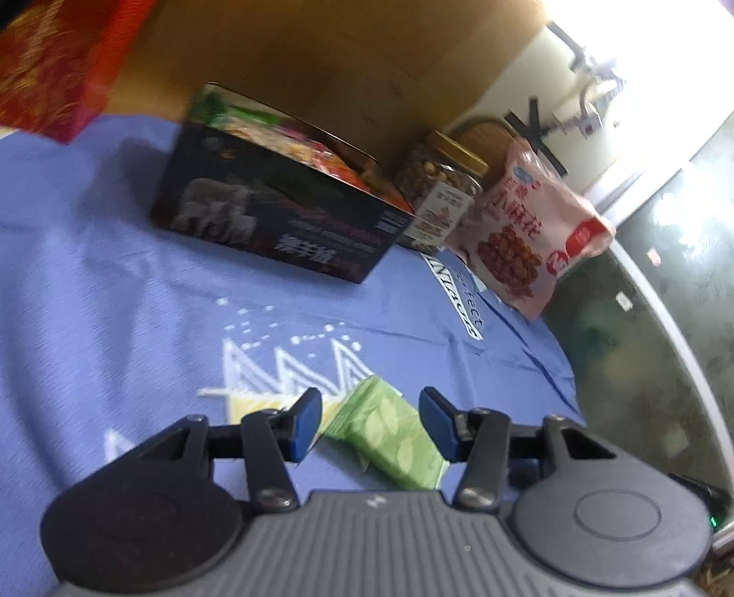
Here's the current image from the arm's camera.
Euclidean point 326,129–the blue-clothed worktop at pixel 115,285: 34.3 cm.
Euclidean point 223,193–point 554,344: 61.2 cm.
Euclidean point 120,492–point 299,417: 6.5 cm.
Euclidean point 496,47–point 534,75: 10.7 cm.
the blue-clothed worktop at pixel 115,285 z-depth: 15.6 cm.
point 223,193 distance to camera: 20.8 cm.
